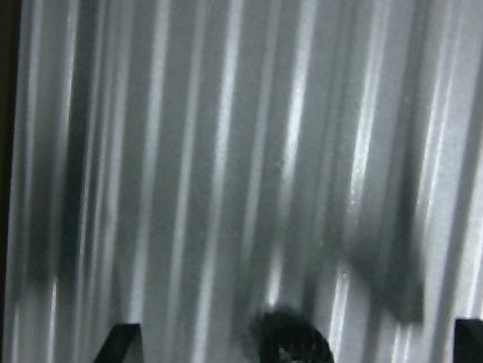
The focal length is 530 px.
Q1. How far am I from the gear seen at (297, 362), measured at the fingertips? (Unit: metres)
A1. 0.008 metres.

